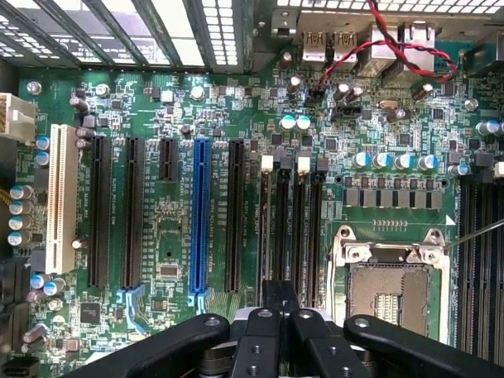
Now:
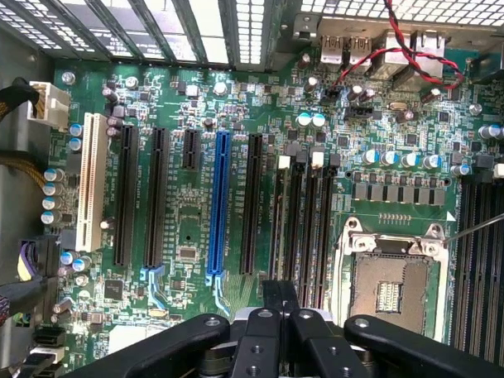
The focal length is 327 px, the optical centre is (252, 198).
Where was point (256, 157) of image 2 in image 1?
[238, 165]
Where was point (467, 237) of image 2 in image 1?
[469, 242]
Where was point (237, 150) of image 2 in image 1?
[217, 158]
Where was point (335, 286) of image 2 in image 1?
[329, 300]
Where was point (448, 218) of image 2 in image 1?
[448, 222]
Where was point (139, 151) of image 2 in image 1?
[113, 163]
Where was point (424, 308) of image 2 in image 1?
[426, 321]
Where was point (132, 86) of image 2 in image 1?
[103, 94]
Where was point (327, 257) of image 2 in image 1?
[319, 270]
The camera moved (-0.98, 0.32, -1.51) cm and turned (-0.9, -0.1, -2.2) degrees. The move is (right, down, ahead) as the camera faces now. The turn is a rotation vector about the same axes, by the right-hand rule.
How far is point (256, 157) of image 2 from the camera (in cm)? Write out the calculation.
Match in image 1: (238, 165)
Lens distortion: small
Without the rotation = (238, 165) rotated by (0.9, 0.1, 2.2) degrees = (240, 159)
Disparity in x = 240 - 256 = -16 px
Pixels from centre = 240 - 252 = -12 px
Depth = (focal length · move right - pixels from centre · move ahead) / disparity = (327 · (-0.98) - (-12) · (-1.51)) / (-16) = (-320.46 - 18.12) / (-16) = -338.58 / (-16) = 21.2 cm
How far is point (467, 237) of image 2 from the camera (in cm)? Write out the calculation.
Match in image 1: (469, 242)
Lens distortion: small
Without the rotation = (469, 242) rotated by (0.9, 0.1, 2.2) degrees = (468, 245)
Disparity in y = 245 - 237 = 8 px, too small to triangulate
Estimated depth ≈ 21.3 cm
